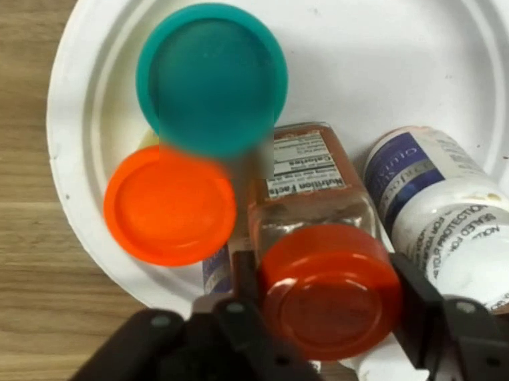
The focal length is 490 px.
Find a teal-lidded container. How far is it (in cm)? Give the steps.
Pixel: (210, 77)
Edges: (183, 151), (240, 9)
Size in the image = sqrt((240 - 183)^2 + (151 - 9)^2) = 153 px
Actual size: about 5.0 cm
Distance from the camera = focal length * actual size / size in the image = 490 * 5.0 / 153 = 16.0 cm
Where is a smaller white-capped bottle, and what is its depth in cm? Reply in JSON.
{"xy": [447, 213], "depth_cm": 17.3}
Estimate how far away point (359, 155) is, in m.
0.238
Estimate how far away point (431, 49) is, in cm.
21.3
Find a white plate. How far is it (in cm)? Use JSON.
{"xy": [418, 48], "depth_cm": 21.2}
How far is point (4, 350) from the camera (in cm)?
29.4
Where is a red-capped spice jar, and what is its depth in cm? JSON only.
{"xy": [328, 280], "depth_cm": 14.2}
